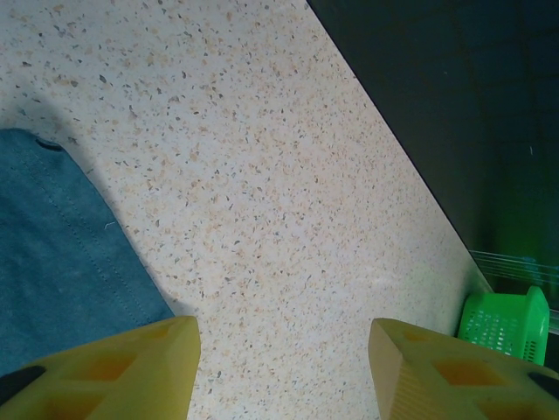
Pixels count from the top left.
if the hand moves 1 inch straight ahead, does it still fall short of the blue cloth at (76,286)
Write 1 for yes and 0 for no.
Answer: 1
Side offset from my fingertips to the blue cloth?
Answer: Left: 4 inches
